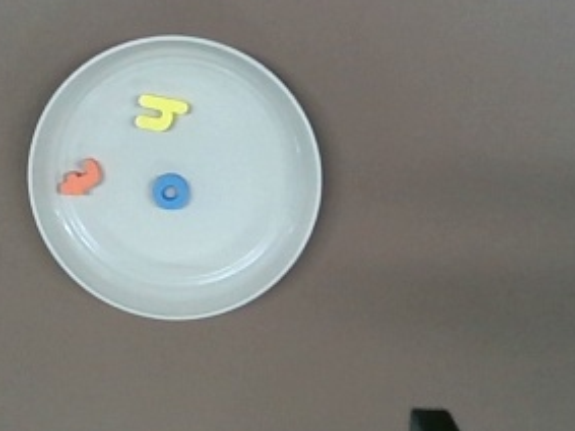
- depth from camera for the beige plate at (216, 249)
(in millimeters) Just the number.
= 566
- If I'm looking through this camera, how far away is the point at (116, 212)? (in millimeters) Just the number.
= 554
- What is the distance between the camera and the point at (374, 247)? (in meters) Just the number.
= 0.574
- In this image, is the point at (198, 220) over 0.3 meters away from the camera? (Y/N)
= Y
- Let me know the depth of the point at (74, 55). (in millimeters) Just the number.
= 526
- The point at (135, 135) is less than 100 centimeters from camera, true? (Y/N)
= Y
